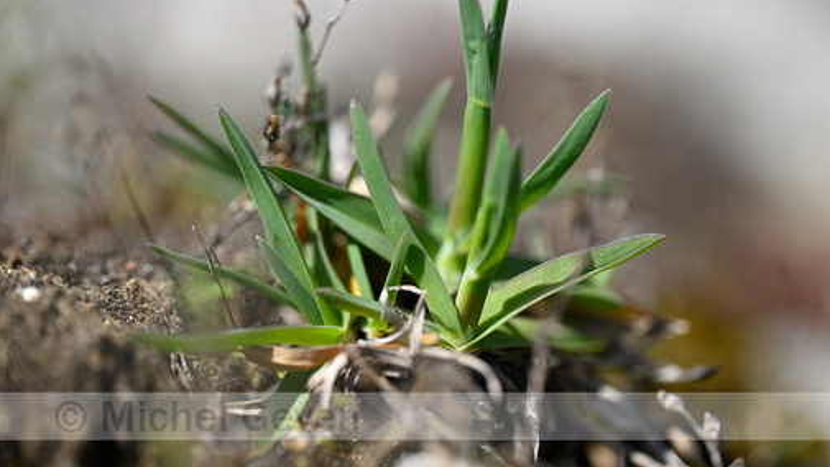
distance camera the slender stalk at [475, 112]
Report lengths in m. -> 0.113m
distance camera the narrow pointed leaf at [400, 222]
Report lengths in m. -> 0.108m
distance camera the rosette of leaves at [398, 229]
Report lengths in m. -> 0.109m
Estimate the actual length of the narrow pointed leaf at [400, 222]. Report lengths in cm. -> 3.0cm
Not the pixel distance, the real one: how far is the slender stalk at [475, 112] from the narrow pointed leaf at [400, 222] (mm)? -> 16mm
